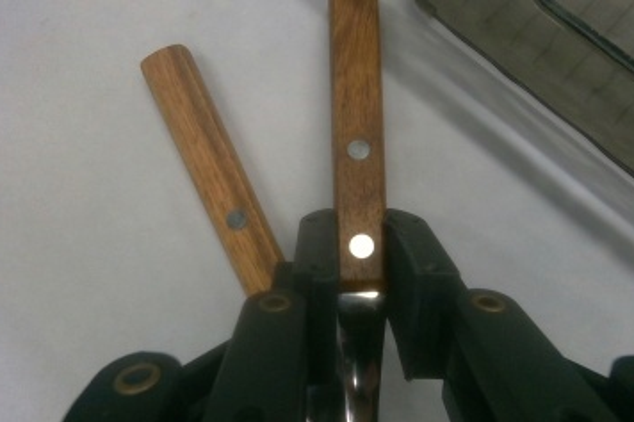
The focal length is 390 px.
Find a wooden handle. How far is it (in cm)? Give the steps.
Location: (170, 70)
Edge pixels: (193, 178), (236, 158)
Size in pixels = sqrt((236 - 193)^2 + (178 - 158)^2) = 47 px
Physical size ≈ 1.4 cm
Depth = focal length * physical size / size in pixels = 390 * 1.4 / 47 = 11.6 cm
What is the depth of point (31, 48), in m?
0.134
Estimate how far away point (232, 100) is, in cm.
12.8
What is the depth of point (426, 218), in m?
0.119
